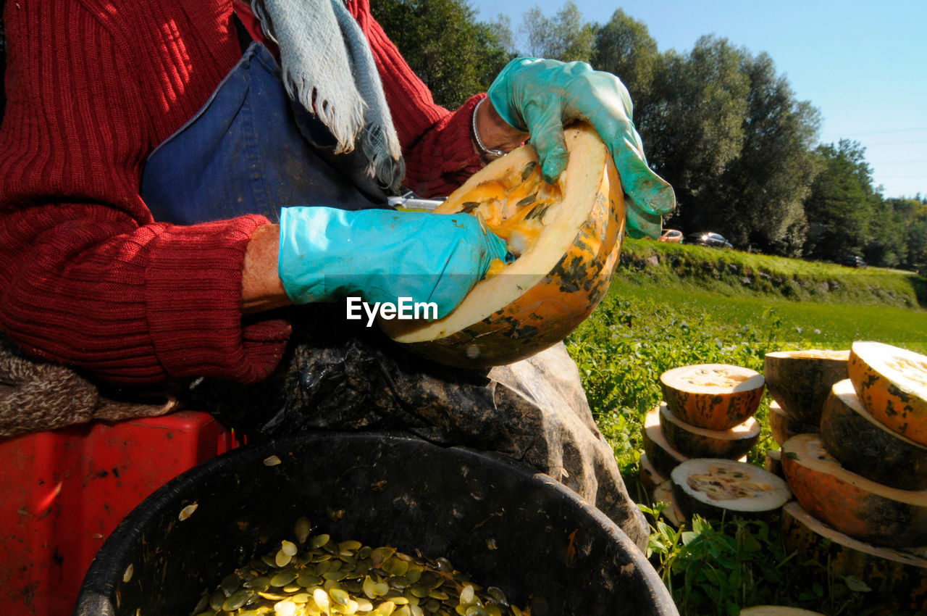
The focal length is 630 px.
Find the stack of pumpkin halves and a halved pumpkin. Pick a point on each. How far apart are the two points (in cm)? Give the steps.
Stack of pumpkin halves: pixel (707, 446), depth ≈ 130.9 cm
Halved pumpkin: pixel (542, 248), depth ≈ 57.9 cm
Gap in the image plane ≈ 55.6 cm
Depth gap = 130.9 - 57.9 = 73.0 cm
Distance = sqrt(gap in the image plane^2 + depth gap^2) = sqrt(55.6^2 + 73.0^2) = 91.8 cm
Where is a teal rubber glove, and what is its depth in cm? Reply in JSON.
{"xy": [383, 255], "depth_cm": 56.4}
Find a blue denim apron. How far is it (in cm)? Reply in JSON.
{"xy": [253, 156], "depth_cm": 66.5}
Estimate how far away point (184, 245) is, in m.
0.52
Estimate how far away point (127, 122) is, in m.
0.58
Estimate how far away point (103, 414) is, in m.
0.57
